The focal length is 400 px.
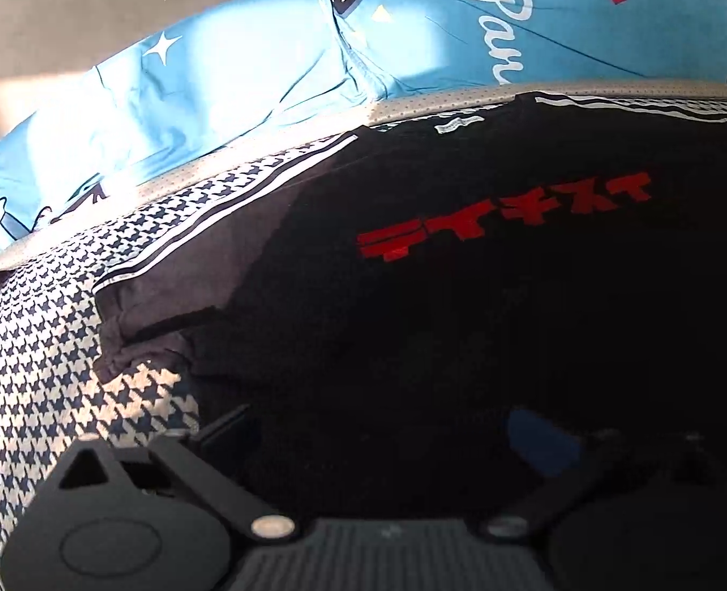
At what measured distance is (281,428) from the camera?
17.0 cm

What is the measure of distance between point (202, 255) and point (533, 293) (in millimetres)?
220

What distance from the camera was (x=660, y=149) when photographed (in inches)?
10.05

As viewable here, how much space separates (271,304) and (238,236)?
0.249 ft

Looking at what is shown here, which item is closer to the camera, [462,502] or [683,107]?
[462,502]

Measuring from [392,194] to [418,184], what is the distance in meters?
0.021

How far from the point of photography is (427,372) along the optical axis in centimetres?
17.7

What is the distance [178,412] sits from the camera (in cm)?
20.2

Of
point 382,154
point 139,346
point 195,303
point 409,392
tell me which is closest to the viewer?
point 409,392

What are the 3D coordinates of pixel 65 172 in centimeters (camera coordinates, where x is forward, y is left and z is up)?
(38.0, 37.5, 15.7)

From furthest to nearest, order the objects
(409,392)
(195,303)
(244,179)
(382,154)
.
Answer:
(244,179)
(382,154)
(195,303)
(409,392)

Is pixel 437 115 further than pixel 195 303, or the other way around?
pixel 437 115

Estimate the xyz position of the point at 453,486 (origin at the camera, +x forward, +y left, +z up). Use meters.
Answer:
(0.139, -0.034, -0.074)

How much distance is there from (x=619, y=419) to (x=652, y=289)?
8.4 centimetres

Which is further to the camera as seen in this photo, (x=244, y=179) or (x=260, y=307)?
(x=244, y=179)

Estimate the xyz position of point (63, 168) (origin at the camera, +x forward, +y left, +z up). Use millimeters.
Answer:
(377, 378, 163)

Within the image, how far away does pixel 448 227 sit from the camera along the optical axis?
9.41 inches

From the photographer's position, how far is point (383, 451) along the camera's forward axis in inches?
6.09

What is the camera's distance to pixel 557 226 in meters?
0.223

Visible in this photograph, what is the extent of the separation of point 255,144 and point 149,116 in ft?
0.452

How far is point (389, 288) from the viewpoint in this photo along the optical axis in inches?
8.53

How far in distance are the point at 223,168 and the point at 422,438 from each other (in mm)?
336

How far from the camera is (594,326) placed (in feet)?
0.563
